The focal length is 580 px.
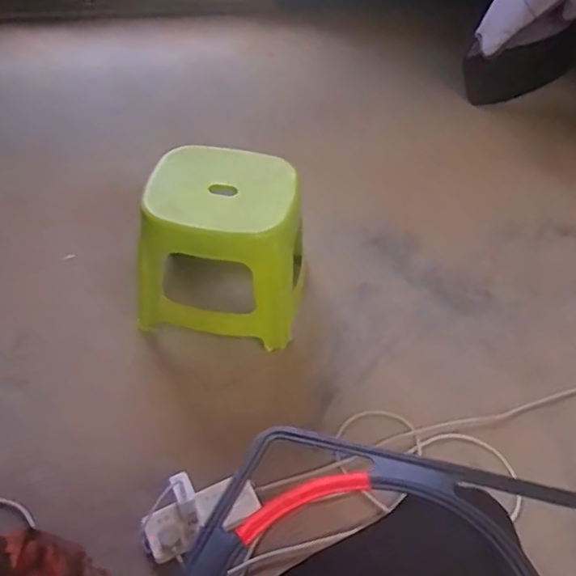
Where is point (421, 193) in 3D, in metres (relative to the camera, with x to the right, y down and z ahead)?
(0.495, -0.350, 2.143)

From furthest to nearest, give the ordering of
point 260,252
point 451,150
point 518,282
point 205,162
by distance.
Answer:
point 451,150 → point 518,282 → point 205,162 → point 260,252

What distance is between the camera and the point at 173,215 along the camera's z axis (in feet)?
3.95

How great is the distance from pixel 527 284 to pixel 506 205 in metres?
0.36

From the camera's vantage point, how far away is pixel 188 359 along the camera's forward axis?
4.171ft

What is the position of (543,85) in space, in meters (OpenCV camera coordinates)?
(0.994, -0.789, 2.245)

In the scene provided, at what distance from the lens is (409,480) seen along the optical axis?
0.54 metres

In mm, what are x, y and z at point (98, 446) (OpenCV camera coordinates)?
(-381, 319, 1158)

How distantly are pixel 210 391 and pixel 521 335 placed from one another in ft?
2.36

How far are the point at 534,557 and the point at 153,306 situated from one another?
0.88 meters

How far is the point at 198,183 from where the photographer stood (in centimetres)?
123.4

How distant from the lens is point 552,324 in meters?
1.36

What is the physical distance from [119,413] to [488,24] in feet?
5.81

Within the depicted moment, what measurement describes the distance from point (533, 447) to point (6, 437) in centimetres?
104.0

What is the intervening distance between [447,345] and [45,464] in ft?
2.93

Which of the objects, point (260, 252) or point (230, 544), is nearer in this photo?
point (230, 544)

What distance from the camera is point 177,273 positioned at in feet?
3.89

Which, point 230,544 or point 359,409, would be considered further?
point 359,409

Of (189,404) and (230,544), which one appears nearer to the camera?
(230,544)

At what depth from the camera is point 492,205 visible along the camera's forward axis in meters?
1.72

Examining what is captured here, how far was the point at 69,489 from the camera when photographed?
1.08m

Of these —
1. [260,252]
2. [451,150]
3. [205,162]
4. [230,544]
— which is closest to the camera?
[230,544]

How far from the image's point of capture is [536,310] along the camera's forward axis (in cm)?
139.5
